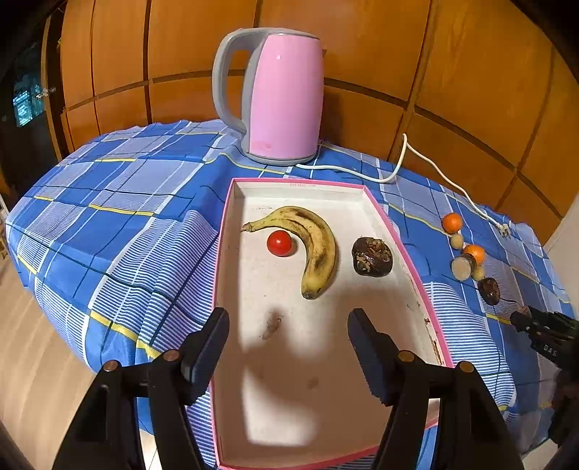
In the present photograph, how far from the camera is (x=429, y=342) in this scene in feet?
0.532

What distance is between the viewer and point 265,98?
0.281 metres

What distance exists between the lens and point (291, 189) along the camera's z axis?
29.0 centimetres

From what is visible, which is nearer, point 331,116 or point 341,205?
point 341,205

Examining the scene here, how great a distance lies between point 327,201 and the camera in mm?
303

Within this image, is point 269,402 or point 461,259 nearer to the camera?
point 269,402

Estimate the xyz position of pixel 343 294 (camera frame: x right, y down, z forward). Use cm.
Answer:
(5.3, 4.0, 20.6)

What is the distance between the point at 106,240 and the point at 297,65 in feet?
1.191

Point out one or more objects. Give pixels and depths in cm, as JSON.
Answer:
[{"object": "red tomato", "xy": [279, 243], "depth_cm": 21.5}, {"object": "dark brown fruit", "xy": [372, 257], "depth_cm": 21.2}, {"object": "banana", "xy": [315, 246], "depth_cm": 21.1}, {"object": "pink kettle", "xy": [282, 98], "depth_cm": 28.0}]

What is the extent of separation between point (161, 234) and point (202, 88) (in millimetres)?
495

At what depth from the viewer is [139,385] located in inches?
2.30

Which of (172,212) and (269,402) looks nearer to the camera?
(269,402)

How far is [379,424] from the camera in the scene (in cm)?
12.5

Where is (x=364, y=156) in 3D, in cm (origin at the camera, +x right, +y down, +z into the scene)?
(17.7, -22.0, 45.7)

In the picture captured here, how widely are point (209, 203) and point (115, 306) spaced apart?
160 millimetres

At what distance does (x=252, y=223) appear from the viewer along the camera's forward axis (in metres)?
0.249

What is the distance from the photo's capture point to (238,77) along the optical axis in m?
0.416

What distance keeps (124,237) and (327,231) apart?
0.806 feet
